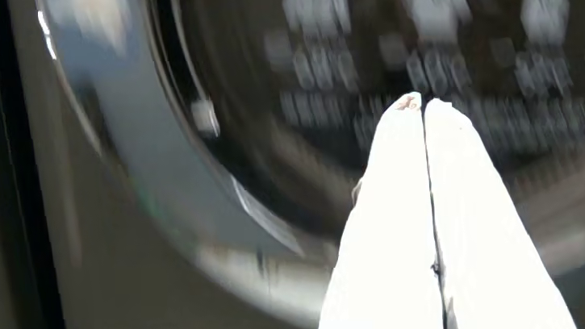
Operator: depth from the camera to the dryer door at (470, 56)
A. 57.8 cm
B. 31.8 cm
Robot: B
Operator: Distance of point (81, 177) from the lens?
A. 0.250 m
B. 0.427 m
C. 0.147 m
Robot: B
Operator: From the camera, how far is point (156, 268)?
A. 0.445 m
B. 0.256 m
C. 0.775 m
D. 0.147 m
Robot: A
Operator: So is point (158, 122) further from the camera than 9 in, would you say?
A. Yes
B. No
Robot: A
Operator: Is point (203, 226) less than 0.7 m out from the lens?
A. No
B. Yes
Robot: B
